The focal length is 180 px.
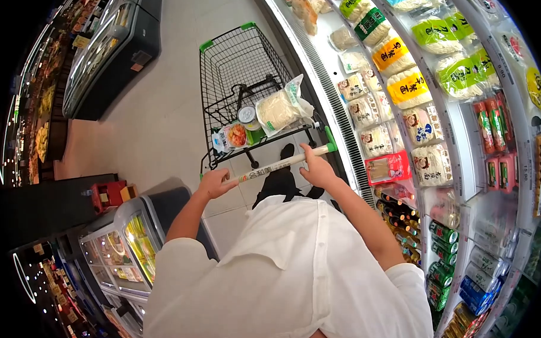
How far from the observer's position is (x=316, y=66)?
40.71 inches

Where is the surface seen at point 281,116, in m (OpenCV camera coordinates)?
(0.041, -0.208, 0.712)

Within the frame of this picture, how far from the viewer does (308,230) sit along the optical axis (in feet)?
1.14

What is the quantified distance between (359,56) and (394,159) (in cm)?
68.5

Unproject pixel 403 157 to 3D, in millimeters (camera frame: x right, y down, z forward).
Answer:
(740, -71, 832)

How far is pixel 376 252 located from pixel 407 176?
0.72 metres

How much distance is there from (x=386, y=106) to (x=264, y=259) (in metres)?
0.97

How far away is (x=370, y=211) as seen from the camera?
1.356ft

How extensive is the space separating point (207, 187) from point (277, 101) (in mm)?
435

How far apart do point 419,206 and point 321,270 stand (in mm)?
706

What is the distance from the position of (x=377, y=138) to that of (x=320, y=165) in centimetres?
57.0

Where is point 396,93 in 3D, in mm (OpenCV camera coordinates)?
(500, -312, 565)

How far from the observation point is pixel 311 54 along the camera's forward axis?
40.88 inches

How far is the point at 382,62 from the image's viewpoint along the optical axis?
56.7 centimetres

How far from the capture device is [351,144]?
3.377ft

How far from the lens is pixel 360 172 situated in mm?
1035

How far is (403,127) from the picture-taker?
617 millimetres

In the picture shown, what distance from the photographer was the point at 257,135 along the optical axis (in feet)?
2.86
